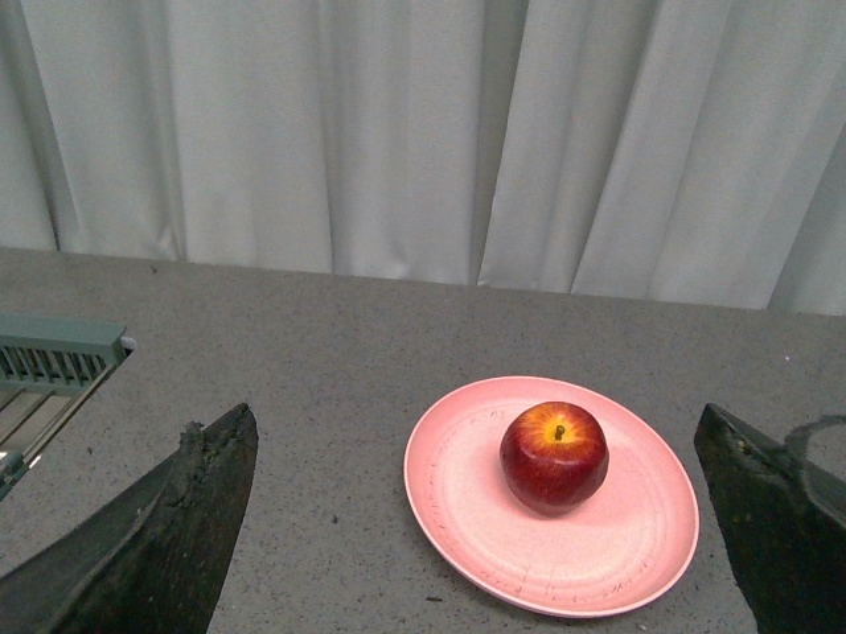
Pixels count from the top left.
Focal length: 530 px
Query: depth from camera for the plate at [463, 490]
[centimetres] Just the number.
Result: 42.6
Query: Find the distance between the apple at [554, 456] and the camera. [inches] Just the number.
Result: 14.7
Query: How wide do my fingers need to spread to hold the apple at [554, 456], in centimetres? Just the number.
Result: 8.1
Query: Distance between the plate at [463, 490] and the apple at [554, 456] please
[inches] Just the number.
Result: 3.5
